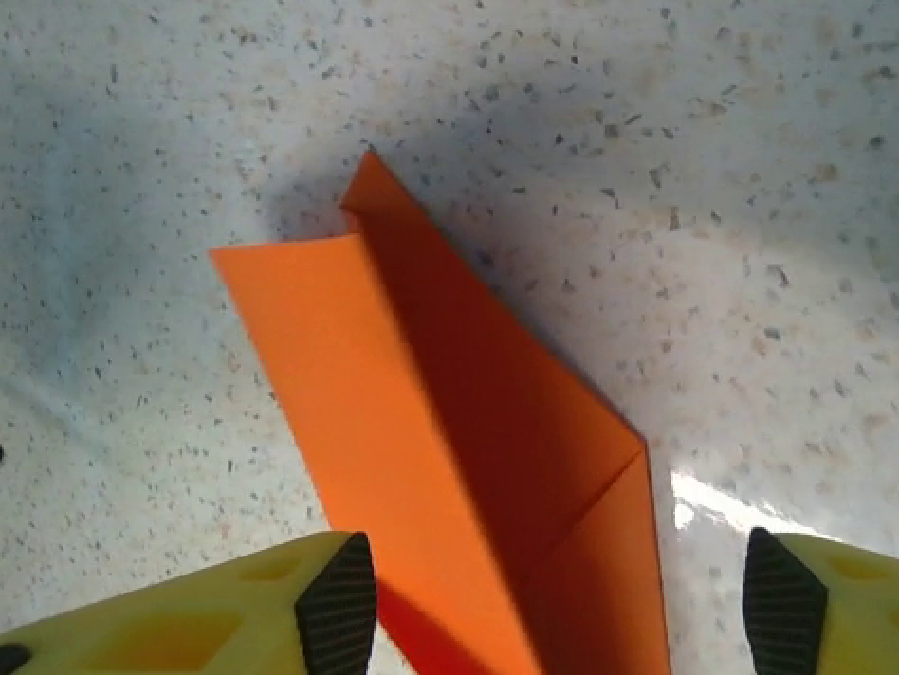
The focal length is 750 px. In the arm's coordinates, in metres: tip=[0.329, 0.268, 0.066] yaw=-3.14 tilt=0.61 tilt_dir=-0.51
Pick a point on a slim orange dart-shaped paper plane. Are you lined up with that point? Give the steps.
Slim orange dart-shaped paper plane: pixel (522, 658)
Spot straight below the gripper: (717, 424)
Offset right in the image ≈ -0.026 m
Offset up in the image ≈ -0.040 m
Image right, in the arm's axes = (cos(yaw), sin(yaw)) = (cos(-3.14), sin(-3.14)) = (-1.000, -0.002)
Image up, in the arm's axes = (-sin(yaw), cos(yaw)) = (0.002, -1.000)
Move = offset right × image right + offset up × image up = -0.026 × (-1.000, -0.002) + (-0.040) × (0.002, -1.000) = (0.026, 0.040) m
New position = tip + move = (0.329, 0.268) + (0.026, 0.040) = (0.355, 0.308) m
Length of the move = √(0.026² + 0.040²) = 0.048 m
Lined up (within 0.02 m)? 0.048 ≥ 0.02, so no
